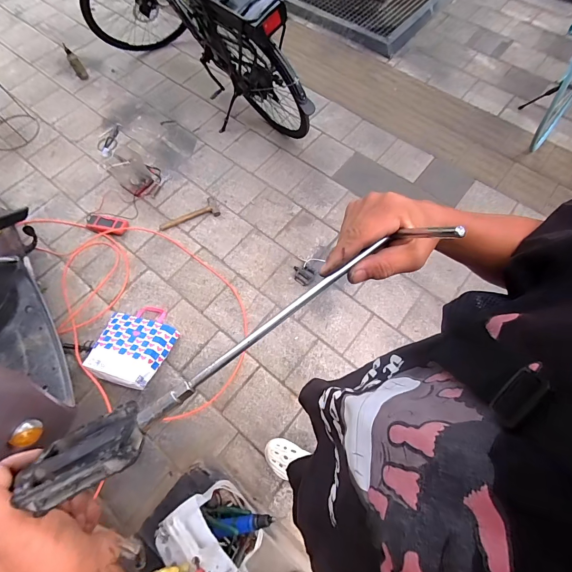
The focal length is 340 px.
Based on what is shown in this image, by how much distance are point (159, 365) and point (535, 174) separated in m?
2.132

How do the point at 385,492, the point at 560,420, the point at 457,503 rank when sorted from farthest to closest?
1. the point at 385,492
2. the point at 457,503
3. the point at 560,420

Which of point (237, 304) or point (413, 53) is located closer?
point (237, 304)

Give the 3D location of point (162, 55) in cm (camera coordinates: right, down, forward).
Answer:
(-77.9, -145.7, 211.7)

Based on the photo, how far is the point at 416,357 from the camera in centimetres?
40.8

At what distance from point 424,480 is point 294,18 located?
267.0cm

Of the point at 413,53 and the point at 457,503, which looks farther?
the point at 413,53

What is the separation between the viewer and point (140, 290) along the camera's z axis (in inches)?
64.46

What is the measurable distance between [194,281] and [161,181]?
2.072 feet

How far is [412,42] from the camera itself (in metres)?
2.064

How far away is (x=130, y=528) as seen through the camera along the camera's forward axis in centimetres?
122.4

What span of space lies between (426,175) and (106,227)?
1.705 m

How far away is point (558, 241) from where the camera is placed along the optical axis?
1.099ft

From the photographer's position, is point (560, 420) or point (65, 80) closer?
point (560, 420)

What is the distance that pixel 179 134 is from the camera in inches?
77.41

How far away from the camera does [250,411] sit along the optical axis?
4.592 feet

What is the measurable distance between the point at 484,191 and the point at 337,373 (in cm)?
123.4

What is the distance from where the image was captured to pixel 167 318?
5.120ft

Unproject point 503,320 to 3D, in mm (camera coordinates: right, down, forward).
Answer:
(186, 29, 279)

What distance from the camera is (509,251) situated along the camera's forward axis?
390 millimetres

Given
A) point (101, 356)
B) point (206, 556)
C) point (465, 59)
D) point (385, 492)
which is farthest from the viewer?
point (465, 59)

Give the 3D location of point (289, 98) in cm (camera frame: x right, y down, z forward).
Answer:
(2.0, -91.7, 160.8)

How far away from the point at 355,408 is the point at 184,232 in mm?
1552
